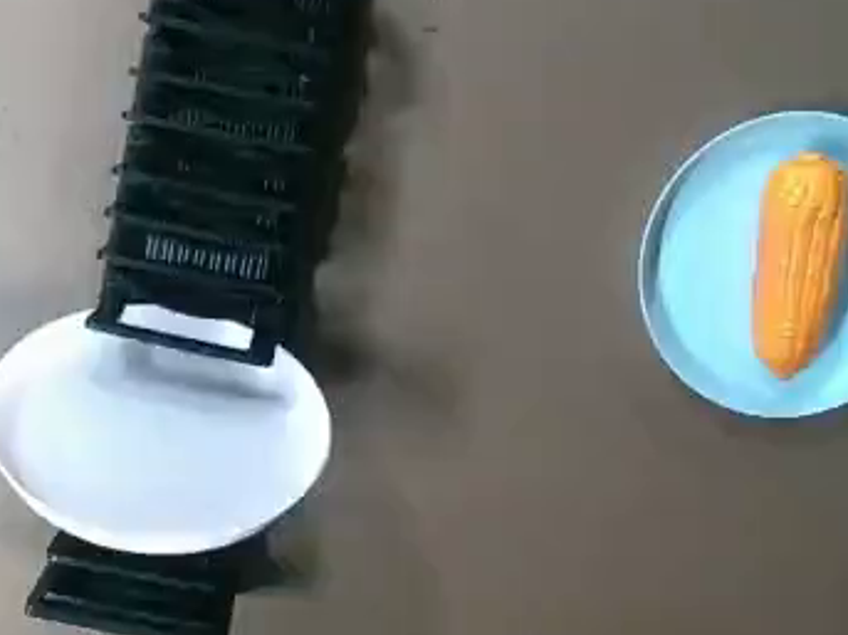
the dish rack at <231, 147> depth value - 54.7 centimeters
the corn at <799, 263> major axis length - 13.2 centimeters
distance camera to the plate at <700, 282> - 58.9 centimeters
